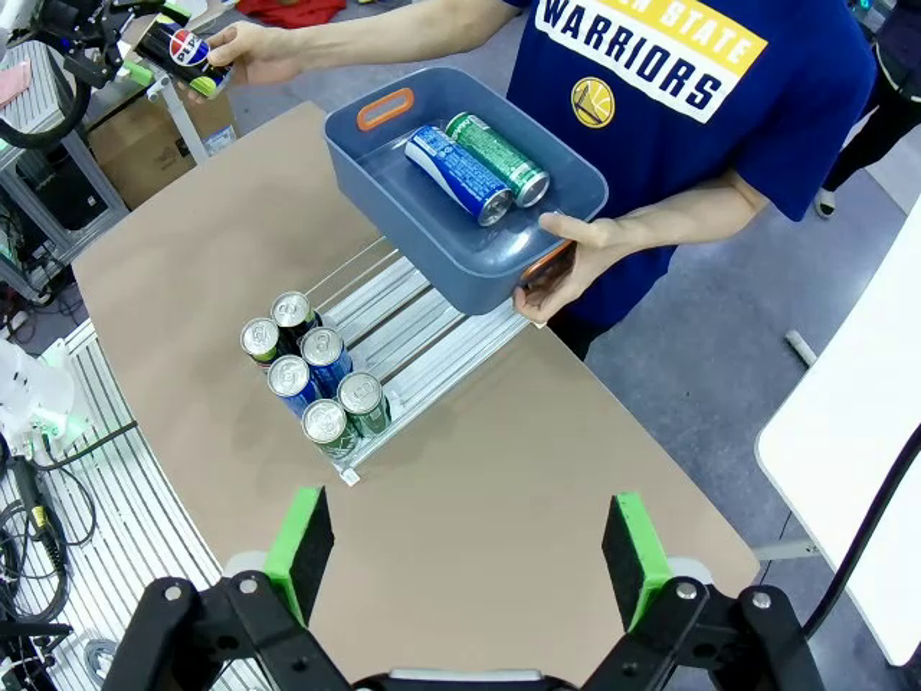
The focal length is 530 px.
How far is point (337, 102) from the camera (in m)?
2.103
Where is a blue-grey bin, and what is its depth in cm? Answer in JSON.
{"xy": [497, 255], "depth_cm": 56.8}
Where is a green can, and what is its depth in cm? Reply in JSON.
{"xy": [528, 183], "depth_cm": 54.1}
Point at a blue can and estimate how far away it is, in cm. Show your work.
Position in the image: (449, 164)
Edge pixels: (444, 189), (474, 157)
Size in the image = √((474 - 444)² + (189 - 157)²) = 44 px
True size ≈ 4.8 cm
Distance = focal length · true size / size in the image = 530 · 4.8 / 44 = 57.8 cm
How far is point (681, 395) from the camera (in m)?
1.701
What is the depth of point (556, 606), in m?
0.639
